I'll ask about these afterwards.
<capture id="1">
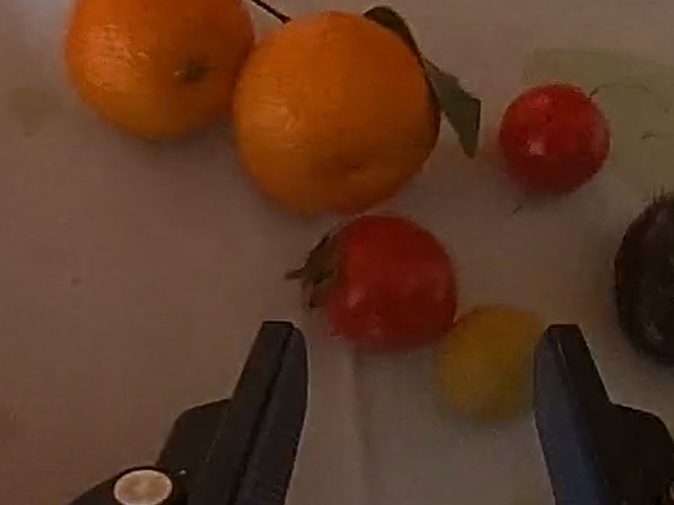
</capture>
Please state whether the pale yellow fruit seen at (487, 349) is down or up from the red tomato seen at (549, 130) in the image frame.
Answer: down
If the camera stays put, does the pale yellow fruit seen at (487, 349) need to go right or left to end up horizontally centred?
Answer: left
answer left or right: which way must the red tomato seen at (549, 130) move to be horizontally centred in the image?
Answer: left
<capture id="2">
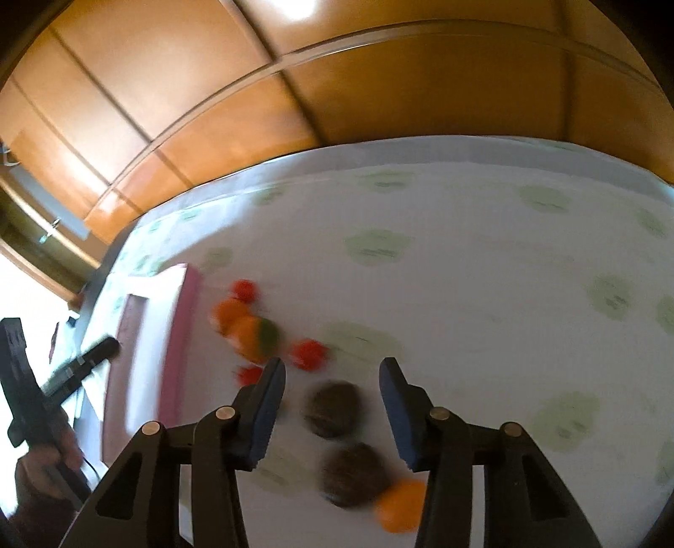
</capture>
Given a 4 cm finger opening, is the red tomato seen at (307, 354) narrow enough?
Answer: yes
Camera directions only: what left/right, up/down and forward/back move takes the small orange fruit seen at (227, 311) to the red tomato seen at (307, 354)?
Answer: right 7.5 cm / down 3.0 cm / back 2.9 cm
